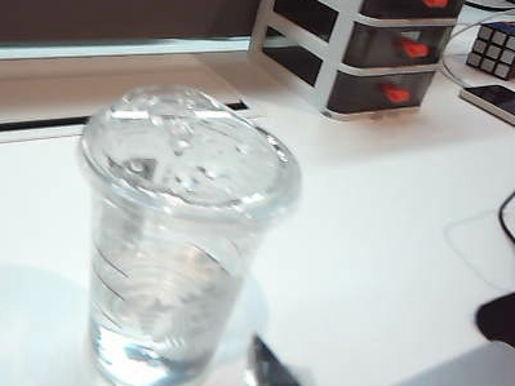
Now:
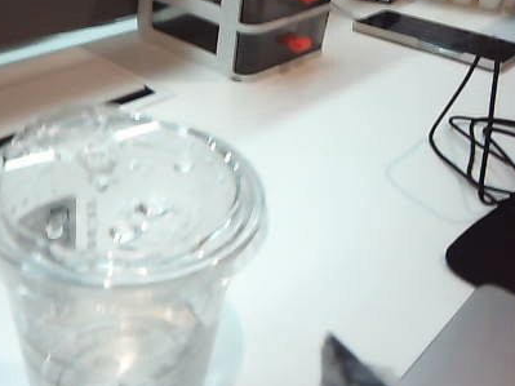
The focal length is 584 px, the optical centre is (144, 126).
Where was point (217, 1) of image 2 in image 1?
[325, 39]
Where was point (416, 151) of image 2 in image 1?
[481, 219]
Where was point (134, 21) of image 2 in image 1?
[247, 42]
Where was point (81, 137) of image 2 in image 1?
[172, 111]
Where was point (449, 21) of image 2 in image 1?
out of view
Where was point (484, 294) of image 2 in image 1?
[493, 348]
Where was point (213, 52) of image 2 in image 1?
[311, 85]
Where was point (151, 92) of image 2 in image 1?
[245, 107]
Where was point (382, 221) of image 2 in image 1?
[426, 268]
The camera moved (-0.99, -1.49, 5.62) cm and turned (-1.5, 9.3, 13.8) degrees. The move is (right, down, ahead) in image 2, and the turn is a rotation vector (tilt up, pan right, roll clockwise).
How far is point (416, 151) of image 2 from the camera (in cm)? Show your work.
Match in image 1: (481, 219)
Lens distortion: small
Corrected for the turn = (481, 219) rotated by (1.5, -9.3, -13.8) degrees = (374, 131)
Shift in x = 374 − 416 = -42 px
Pixels from centre = 374 − 144 = 230 px
Depth = (focal length × move right − pixels from centre × move ahead) / shift = (584 × (-0.99) − 230 × 5.62) / (-42) = (-578.16 − 1292.6) / (-42) = -1870.76 / (-42) = 44.5 cm
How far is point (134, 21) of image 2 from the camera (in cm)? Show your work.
Match in image 1: (247, 42)
Lens distortion: small
Corrected for the turn = (247, 42) rotated by (1.5, -9.3, -13.8) degrees = (128, 17)
Shift in x = 128 − 134 = -6 px, too small to triangulate
Depth ≈ 64.6 cm
